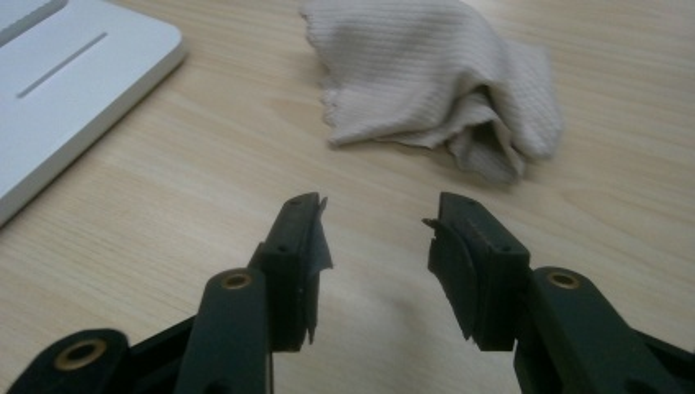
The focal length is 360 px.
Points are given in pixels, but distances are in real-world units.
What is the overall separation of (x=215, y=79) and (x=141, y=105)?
0.132 feet

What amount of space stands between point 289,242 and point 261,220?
0.079m

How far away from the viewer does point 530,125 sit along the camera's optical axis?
15.0 centimetres

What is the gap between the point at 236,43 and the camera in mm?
213

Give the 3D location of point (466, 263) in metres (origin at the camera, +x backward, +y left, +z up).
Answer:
(-0.077, -0.026, -0.015)

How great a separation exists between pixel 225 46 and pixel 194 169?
0.298 feet

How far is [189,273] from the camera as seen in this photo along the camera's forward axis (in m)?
0.137

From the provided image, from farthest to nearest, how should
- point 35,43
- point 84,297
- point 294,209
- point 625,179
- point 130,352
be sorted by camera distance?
point 35,43
point 625,179
point 84,297
point 294,209
point 130,352

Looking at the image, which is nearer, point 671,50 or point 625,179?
point 625,179

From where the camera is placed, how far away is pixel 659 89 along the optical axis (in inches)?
7.48

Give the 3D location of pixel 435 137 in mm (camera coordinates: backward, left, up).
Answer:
(-162, -40, 27)

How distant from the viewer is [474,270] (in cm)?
7.5

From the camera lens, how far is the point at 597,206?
5.95 inches

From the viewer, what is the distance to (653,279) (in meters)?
0.134

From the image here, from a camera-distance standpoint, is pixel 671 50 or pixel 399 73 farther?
pixel 671 50

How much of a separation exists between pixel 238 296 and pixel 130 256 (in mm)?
102

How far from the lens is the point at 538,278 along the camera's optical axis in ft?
0.219

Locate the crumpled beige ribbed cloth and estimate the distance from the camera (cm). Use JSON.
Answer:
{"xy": [443, 81], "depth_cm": 15.1}
